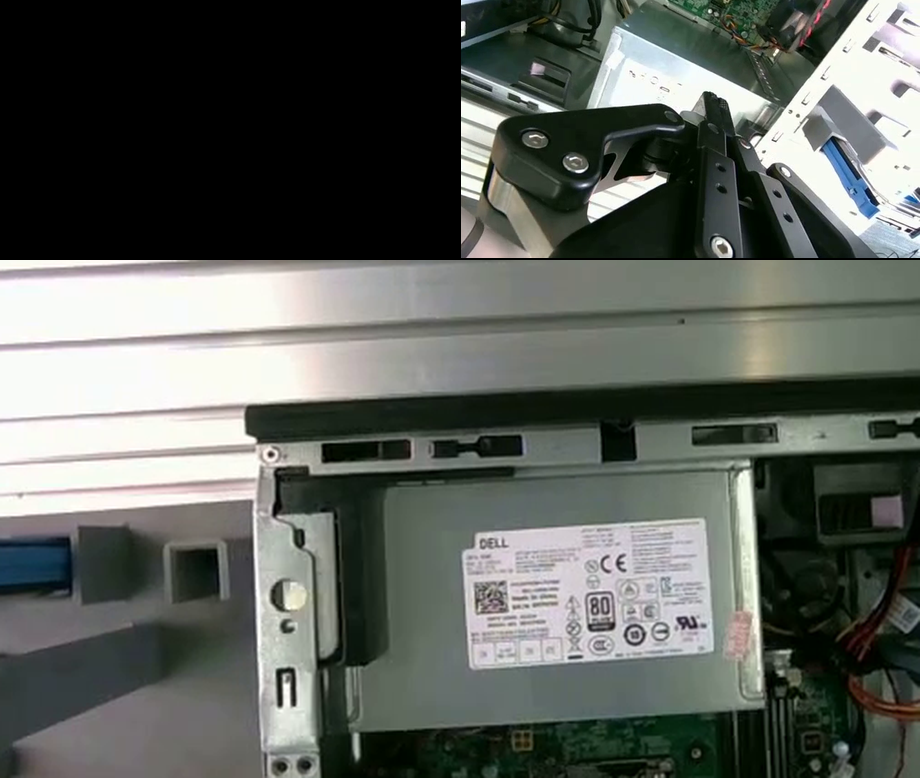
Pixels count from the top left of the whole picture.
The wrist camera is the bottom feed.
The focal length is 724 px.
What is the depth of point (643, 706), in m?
0.23
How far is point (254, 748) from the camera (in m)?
0.37
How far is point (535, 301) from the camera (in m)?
0.39
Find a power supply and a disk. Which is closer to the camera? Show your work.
Power supply: at (563, 594), depth ≈ 22.7 cm
Disk: at (4, 568), depth ≈ 29.6 cm
Compare the depths: 22.7 < 29.6
Closer: power supply
